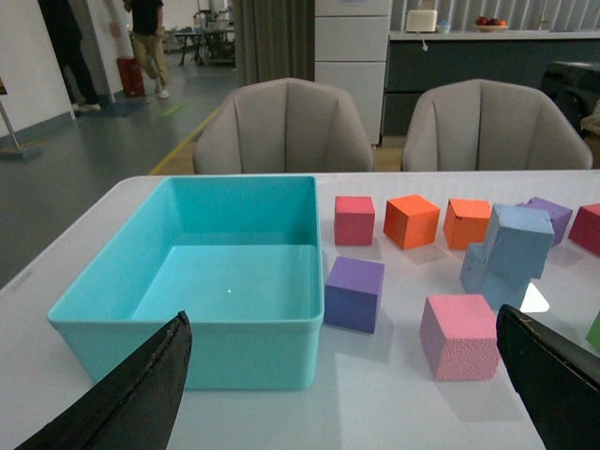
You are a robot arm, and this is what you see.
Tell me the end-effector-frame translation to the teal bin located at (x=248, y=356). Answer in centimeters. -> Using the gripper's own axes, the move from the fingertips to the teal bin located at (x=248, y=356) is 5 centimeters to the left, 20 centimeters down and 16 centimeters forward.
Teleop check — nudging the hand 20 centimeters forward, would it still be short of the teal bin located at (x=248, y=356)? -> no
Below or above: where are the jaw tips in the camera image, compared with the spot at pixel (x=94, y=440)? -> In the camera image, the jaw tips are above the spot at pixel (x=94, y=440).
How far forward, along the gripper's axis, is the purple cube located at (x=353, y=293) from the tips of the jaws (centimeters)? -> 24 centimeters.
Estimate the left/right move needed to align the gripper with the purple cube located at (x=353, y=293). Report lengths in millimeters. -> Roughly 50 millimeters to the right for the purple cube located at (x=353, y=293).
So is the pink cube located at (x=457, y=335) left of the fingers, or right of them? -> The answer is right.
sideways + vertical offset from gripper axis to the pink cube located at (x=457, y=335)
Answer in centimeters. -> The in-plane displacement from the gripper axis to the pink cube located at (x=457, y=335) amounts to 14 centimeters to the right and 19 centimeters down.
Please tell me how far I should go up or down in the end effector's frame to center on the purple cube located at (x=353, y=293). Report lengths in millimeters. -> In the gripper's own frame, the vertical correction needed to align with the purple cube located at (x=353, y=293) is 194 millimeters down.
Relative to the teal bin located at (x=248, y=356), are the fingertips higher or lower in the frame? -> The fingertips are higher in the frame.
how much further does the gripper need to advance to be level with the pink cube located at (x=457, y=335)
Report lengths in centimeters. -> 17 centimeters more.
